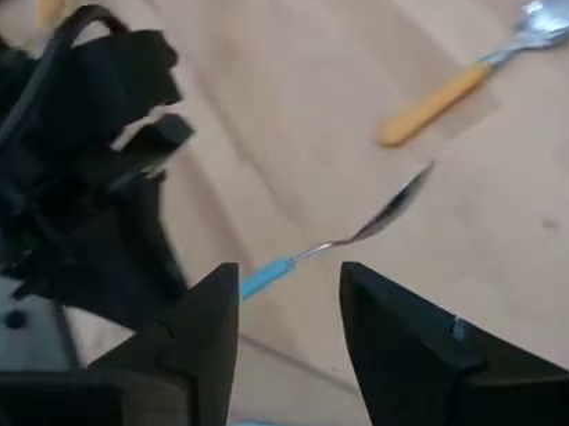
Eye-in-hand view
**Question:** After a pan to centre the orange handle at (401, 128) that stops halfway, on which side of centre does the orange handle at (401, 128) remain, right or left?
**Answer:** right

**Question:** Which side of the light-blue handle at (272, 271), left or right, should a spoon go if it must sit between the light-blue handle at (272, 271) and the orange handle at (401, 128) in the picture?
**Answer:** right

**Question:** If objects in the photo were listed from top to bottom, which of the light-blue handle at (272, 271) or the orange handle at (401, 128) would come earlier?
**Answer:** the orange handle

